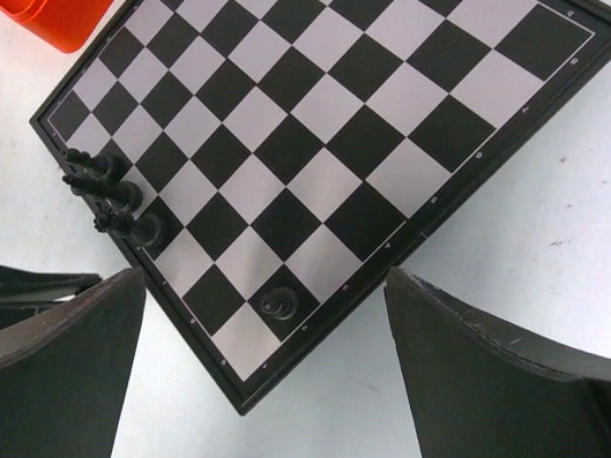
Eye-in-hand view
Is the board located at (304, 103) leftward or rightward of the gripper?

Right

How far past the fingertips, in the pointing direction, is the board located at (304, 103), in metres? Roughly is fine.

About 0.17 meters

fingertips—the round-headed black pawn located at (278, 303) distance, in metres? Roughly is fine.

About 0.12 meters

